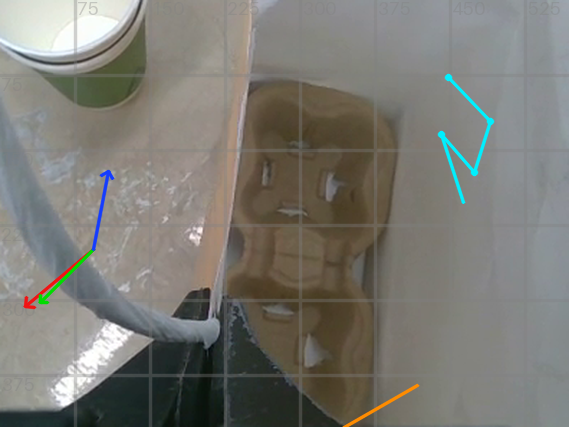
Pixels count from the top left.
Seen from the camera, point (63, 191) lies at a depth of 376 mm.
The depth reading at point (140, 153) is 387 mm.
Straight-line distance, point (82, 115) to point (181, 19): 101 mm.
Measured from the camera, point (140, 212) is 381 mm away.
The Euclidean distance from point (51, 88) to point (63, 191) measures 75 mm.
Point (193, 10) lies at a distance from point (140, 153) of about 113 mm.
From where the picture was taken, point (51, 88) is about 385 mm away.
